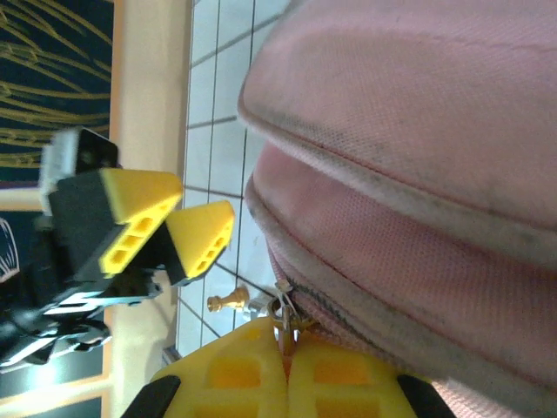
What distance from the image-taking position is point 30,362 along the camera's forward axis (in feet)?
0.824

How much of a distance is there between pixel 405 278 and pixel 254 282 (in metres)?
0.345

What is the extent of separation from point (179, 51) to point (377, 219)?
659 millimetres

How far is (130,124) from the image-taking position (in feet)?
1.979

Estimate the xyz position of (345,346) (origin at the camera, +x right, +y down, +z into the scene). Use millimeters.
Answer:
(15, 29, 74)

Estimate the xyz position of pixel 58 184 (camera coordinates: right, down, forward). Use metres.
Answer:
(-0.123, -0.016, 0.190)

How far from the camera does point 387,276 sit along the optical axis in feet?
0.240

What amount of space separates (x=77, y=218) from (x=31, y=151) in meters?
0.456

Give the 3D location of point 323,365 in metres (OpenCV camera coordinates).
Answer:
(0.009, 0.031, 0.070)

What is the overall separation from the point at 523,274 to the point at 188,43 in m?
0.696

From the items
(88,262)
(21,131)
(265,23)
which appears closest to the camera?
(88,262)

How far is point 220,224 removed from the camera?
260mm

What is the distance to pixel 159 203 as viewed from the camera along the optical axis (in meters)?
0.185

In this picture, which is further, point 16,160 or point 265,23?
point 16,160

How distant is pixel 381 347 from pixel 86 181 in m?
0.175

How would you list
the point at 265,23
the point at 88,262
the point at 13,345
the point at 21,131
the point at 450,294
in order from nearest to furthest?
1. the point at 450,294
2. the point at 88,262
3. the point at 13,345
4. the point at 265,23
5. the point at 21,131

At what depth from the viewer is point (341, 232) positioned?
83 mm

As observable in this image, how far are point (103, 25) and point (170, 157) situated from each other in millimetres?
236

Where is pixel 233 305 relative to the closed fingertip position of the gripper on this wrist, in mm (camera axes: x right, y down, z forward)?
(-56, 77, 319)

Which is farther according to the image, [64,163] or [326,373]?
[64,163]

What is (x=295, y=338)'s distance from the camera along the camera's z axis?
0.078 meters

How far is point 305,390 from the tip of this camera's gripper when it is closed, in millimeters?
35

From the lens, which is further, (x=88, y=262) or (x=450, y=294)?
(x=88, y=262)

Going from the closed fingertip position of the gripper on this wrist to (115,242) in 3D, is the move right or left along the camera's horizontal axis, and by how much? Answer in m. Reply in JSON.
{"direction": "left", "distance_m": 0.086}

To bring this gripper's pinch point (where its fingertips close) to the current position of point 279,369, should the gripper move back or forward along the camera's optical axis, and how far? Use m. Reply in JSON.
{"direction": "back", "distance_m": 0.028}

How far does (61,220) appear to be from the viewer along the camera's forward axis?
185 mm

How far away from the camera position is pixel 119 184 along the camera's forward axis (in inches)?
7.11
